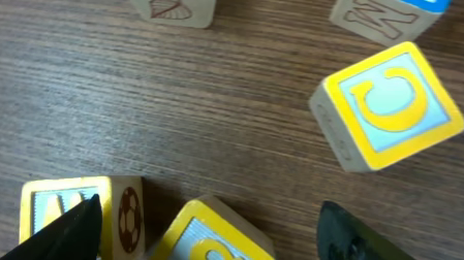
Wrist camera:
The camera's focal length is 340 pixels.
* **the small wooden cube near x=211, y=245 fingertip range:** 7 mm
